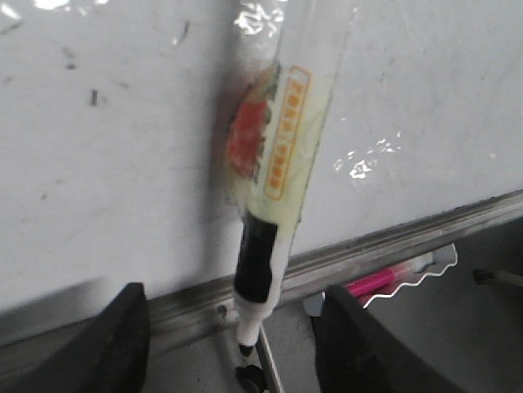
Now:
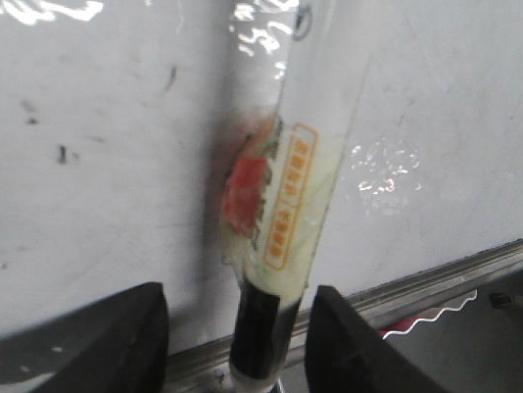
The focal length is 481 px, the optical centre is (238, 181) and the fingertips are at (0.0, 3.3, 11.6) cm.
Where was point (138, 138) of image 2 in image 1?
[156, 86]
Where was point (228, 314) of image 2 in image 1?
[230, 253]
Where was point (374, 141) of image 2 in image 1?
[358, 95]
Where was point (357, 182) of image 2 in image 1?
[343, 133]
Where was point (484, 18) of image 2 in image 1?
out of view
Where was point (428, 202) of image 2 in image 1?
[407, 156]
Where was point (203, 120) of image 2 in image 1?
[210, 71]
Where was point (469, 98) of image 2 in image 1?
[443, 59]
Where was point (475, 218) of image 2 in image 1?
[450, 174]
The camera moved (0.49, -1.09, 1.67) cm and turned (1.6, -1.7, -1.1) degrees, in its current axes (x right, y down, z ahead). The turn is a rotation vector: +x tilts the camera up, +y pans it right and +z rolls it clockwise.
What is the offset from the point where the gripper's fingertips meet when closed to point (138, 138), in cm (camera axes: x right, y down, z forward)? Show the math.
Same point in image 1: (156, 86)
Lens distortion: small
With the camera's turn undone = (156, 86) rotated by (-1.6, 1.7, 1.1) degrees = (173, 99)
Parallax in y = 99 − 138 = -39 px
Pixels from centre = 99 − 181 = -82 px
Depth = (focal length × move down − pixels from centre × move ahead) / parallax = (481 × (-1.09) − (-82) × 1.67) / (-39) = (-524.29 − (-136.94)) / (-39) = -387.35 / (-39) = 9.9 cm
Right of the camera = (x − centre x) × depth / focal length = (138 − 238) × 9.9 / 481 = -2.1 cm
Down from the camera = (y − centre y) × depth / focal length = (138 − 181) × 9.9 / 481 = -0.9 cm
Offset = (right, down, depth) − fingertips = (-2.1, -0.9, 9.9) − (0.0, 3.3, 11.6) = (-2.1, -4.2, -1.7) cm
Between the fingers? no
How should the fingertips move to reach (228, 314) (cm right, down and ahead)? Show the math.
Same point in image 1: (230, 253)
Lens distortion: small
With the camera's turn undone = (230, 253) rotated by (-1.6, 1.7, 1.1) degrees = (243, 267)
Parallax in y = 267 − 314 = -47 px
Pixels from centre = 267 − 181 = 86 px
Depth = (focal length × move down − pixels from centre × move ahead) / parallax = (481 × (-1.09) − 86 × 1.67) / (-47) = (-524.29 − 143.62) / (-47) = -667.91 / (-47) = 14.2 cm
Right of the camera = (x − centre x) × depth / focal length = (228 − 238) × 14.2 / 481 = -0.3 cm
Down from the camera = (y − centre y) × depth / focal length = (314 − 181) × 14.2 / 481 = 3.9 cm
Offset = (right, down, depth) − fingertips = (-0.3, 3.9, 14.2) − (0.0, 3.3, 11.6) = (-0.3, 0.6, 2.6) cm
Between the fingers? no
